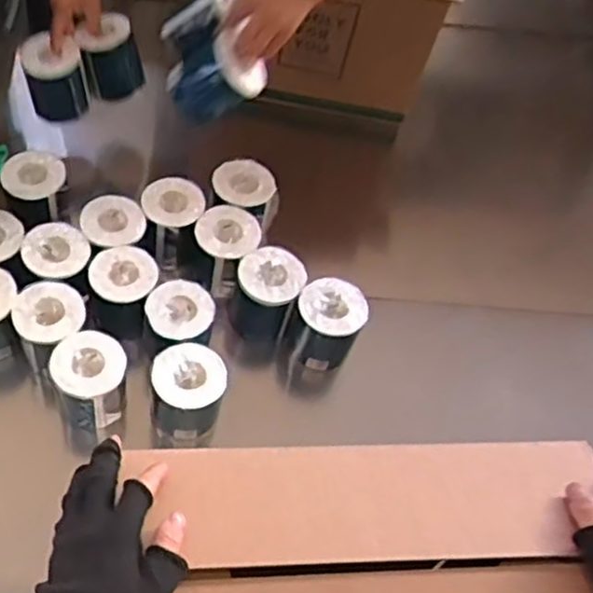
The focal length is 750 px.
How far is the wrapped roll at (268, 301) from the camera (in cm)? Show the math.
Edges: (268, 246), (268, 344)
Actual size ≈ 14.7 cm
Size in the image = 344 − 246 = 98 px
Depth = focal length × actual size / size in the image = 750 × 14.7 / 98 = 112.5 cm
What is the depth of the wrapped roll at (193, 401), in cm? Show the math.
Edges: (188, 343), (188, 447)
Actual size ≈ 14.2 cm
Size in the image = 447 − 343 = 104 px
Depth = focal length × actual size / size in the image = 750 × 14.2 / 104 = 102.4 cm
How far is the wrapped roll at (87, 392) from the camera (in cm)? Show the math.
Edges: (84, 330), (84, 454)
Actual size ≈ 17.1 cm
Size in the image = 454 − 330 = 124 px
Depth = focal length × actual size / size in the image = 750 × 17.1 / 124 = 103.4 cm
